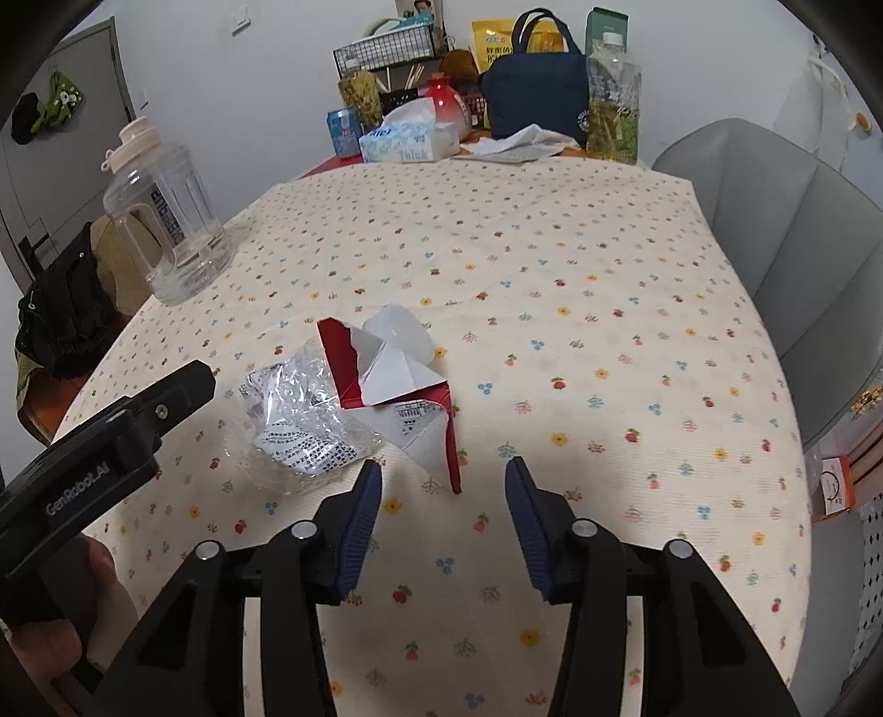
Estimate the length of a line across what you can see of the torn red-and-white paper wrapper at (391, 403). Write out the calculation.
Actual span ≈ 3.4 cm
Edges: (372, 428), (422, 365)
Span in the image = √((422 − 372)² + (428 − 365)²) = 80 px
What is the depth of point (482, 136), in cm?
52.9
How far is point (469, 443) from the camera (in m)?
0.153
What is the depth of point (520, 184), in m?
0.341
